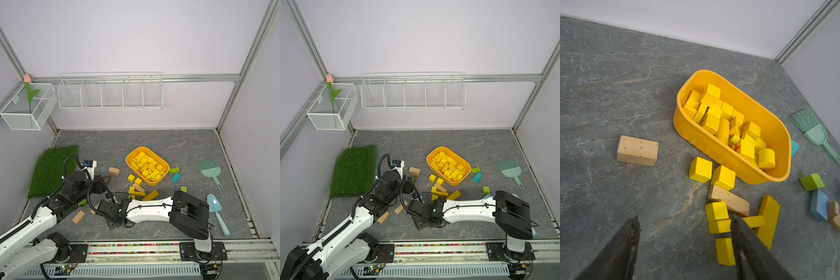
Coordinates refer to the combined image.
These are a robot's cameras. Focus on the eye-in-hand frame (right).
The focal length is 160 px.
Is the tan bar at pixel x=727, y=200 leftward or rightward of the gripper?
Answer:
right
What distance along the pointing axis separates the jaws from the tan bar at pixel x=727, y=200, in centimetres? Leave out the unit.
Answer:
13.6
